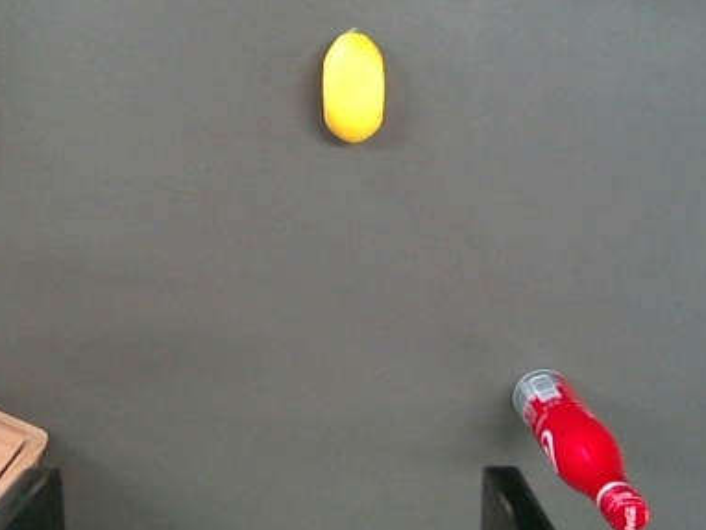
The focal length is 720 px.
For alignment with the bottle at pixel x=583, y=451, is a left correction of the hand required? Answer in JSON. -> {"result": false}
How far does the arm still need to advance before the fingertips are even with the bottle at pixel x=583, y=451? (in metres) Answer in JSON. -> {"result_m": 0.348}
